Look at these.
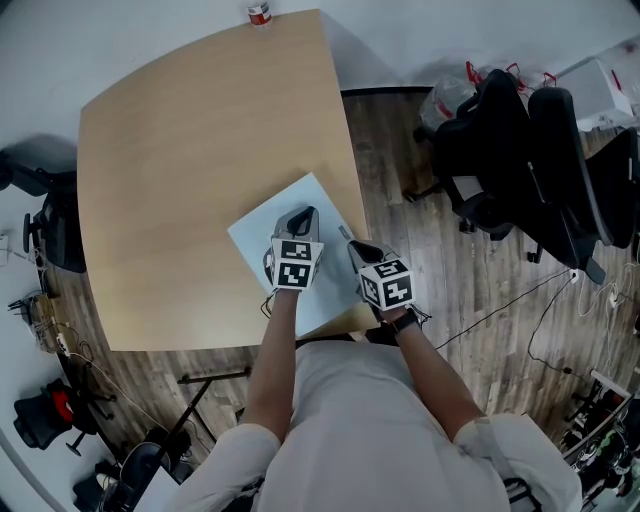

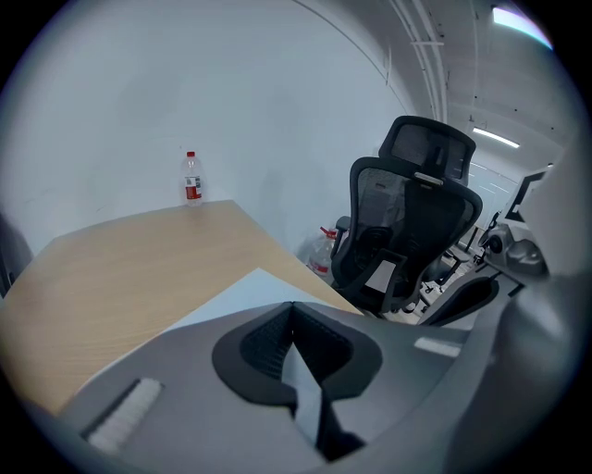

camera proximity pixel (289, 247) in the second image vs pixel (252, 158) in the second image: Pixel (252, 158) in the second image.
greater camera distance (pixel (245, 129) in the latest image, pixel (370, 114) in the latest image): Pixel (370, 114) in the latest image.
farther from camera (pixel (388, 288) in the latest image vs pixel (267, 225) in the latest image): Pixel (267, 225) in the latest image.
